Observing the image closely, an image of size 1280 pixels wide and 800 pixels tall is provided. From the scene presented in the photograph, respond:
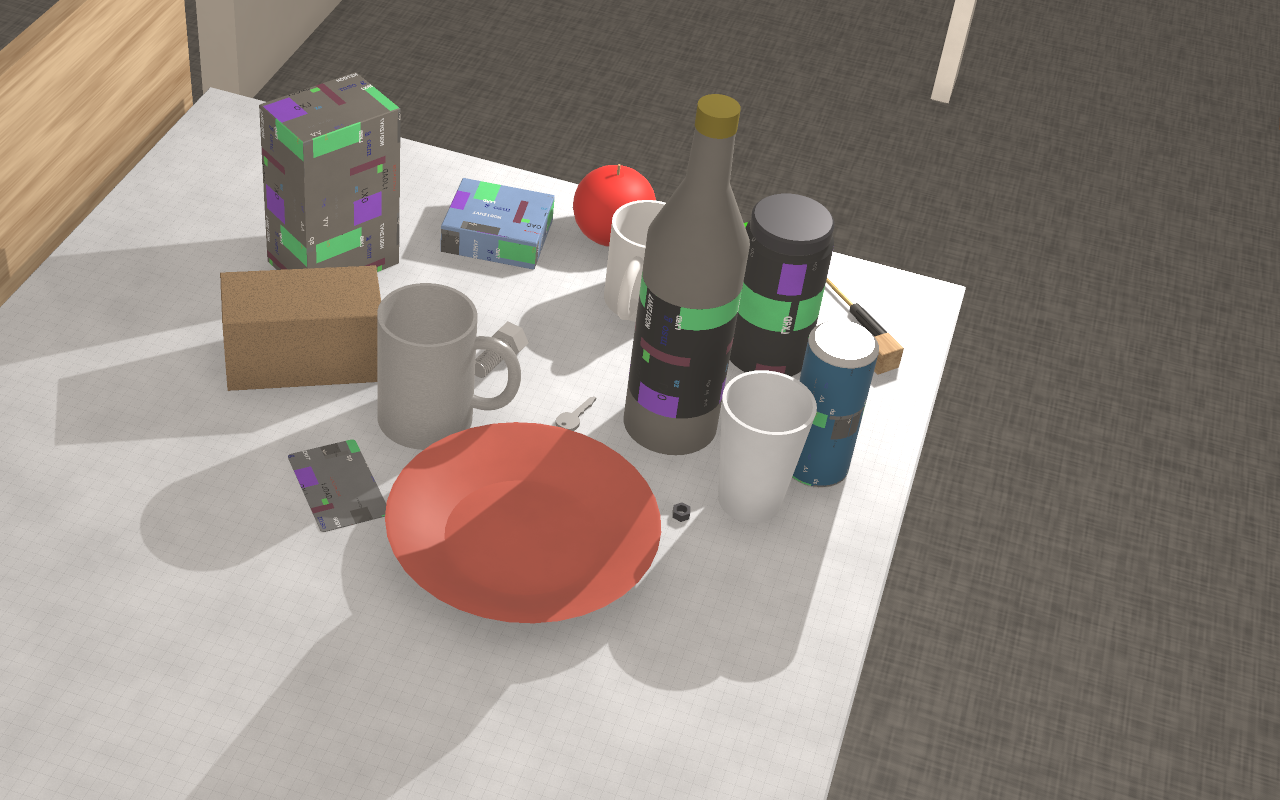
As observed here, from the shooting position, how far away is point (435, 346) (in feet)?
4.230

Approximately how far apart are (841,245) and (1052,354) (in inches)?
14.22

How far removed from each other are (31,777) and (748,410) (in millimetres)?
566

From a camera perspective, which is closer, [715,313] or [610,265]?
[715,313]

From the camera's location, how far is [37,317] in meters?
1.427

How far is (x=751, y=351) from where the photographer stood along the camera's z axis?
143.9cm

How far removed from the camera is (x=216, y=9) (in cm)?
263.0

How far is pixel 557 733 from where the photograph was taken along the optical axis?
1.173 metres

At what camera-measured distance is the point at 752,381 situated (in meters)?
1.311

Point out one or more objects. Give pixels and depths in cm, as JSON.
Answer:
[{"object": "box", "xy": [497, 223], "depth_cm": 153.2}, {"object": "plate", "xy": [523, 522], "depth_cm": 130.7}]

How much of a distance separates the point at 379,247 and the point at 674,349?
32.4 cm

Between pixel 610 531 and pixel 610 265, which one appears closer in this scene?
pixel 610 531

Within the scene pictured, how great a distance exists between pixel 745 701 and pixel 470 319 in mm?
361

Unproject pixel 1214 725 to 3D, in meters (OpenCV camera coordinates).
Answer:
(0.668, 0.378, 2.032)

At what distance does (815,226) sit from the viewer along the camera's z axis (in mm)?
1378

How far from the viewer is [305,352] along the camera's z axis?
4.506 ft

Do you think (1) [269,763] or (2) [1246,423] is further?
(2) [1246,423]

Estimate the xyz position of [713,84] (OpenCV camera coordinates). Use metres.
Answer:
(0.124, -0.532, 2.948)
